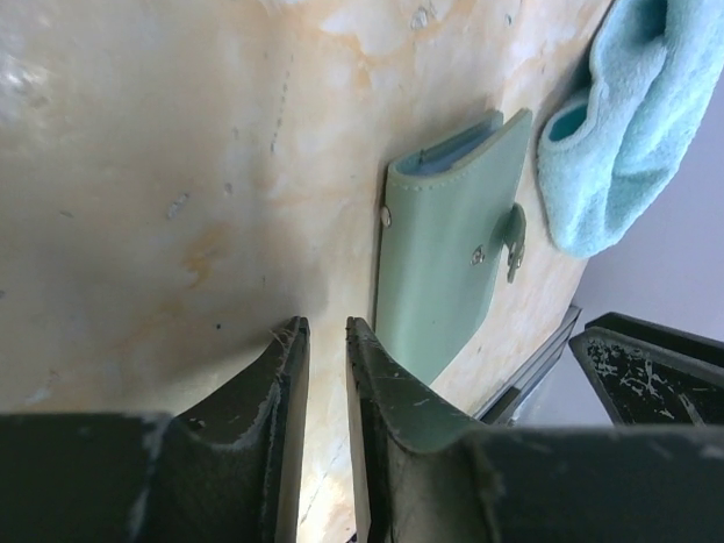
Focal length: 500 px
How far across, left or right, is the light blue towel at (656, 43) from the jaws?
It comes to 18.0 cm to the right.
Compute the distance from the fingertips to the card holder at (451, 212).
Roughly 5.7 cm.
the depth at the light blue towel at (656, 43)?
Approximately 27.0 cm.
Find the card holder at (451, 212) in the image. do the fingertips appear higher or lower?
In the image, the fingertips appear lower than the card holder at (451, 212).
